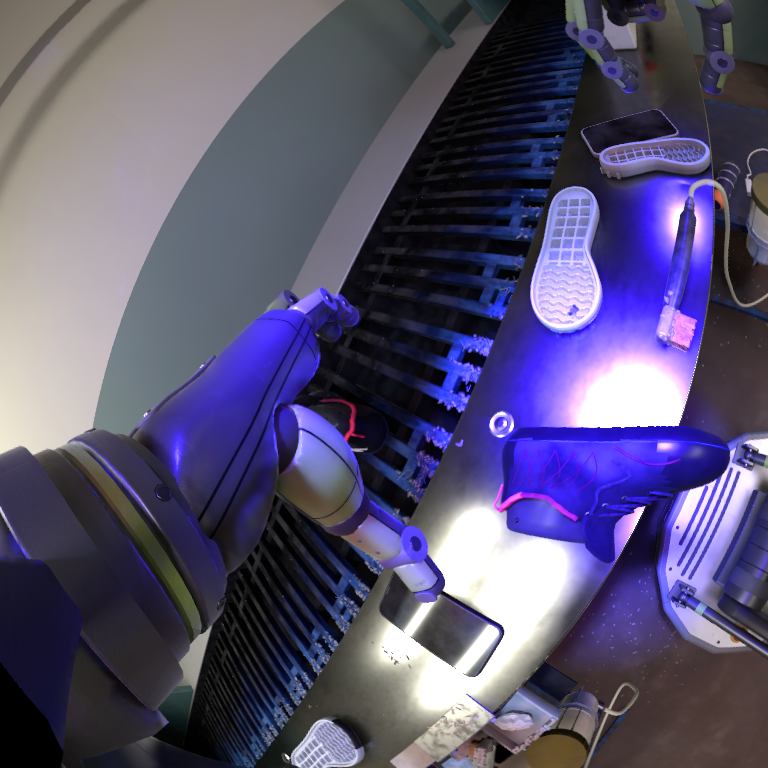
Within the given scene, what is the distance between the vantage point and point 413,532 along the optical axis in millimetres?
138

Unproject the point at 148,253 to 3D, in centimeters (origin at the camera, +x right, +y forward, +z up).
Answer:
(-60.5, 69.2, 33.5)

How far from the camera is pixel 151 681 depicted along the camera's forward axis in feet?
0.110

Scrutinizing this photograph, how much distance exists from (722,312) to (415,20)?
159.1 centimetres

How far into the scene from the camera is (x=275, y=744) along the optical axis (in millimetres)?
406

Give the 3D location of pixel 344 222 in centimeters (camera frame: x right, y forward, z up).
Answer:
(-8.8, 70.4, 36.1)

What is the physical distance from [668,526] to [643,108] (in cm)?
79.5

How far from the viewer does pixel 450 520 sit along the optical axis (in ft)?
1.176

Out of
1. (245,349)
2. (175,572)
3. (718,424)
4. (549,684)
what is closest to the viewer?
(175,572)

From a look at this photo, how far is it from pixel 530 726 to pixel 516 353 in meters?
0.485

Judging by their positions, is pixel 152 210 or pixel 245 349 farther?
pixel 152 210

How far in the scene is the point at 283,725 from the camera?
1.444 ft

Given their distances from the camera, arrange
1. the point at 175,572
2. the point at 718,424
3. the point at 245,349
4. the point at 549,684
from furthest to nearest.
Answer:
the point at 718,424 → the point at 549,684 → the point at 245,349 → the point at 175,572

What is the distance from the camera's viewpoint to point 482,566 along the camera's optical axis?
31.6cm

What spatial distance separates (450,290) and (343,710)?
715 mm

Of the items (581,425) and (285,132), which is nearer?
(581,425)

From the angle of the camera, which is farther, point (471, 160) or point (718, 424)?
point (718, 424)

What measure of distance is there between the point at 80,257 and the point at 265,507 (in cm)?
93.5

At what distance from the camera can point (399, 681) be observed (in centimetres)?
32.2

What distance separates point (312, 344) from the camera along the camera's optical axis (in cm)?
12.9

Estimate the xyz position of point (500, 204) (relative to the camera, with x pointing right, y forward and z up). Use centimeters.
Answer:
(18.8, 48.0, 29.0)

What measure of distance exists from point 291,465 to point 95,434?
5.5 centimetres

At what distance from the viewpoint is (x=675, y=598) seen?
0.436 m
